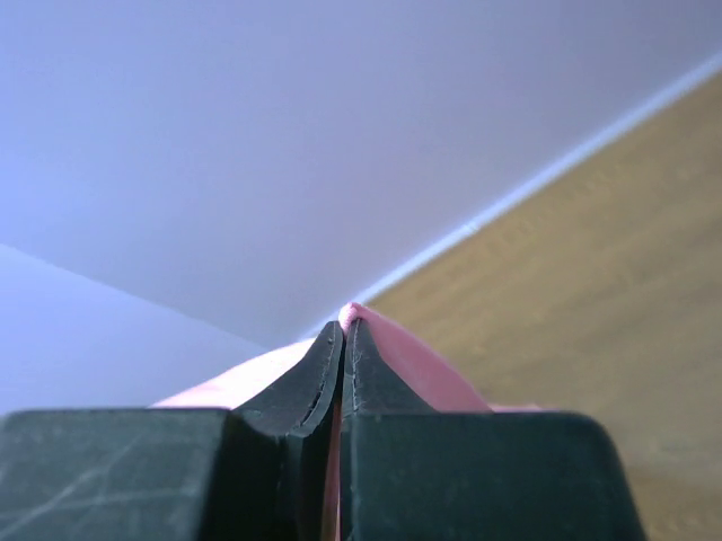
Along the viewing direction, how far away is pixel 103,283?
About 959 mm.

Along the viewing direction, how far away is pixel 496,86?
About 632 mm.

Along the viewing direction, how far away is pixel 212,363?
About 1055 mm.

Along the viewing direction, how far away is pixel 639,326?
About 540 mm.

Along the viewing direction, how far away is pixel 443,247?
About 874 mm.

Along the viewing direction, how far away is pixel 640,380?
About 511 mm.

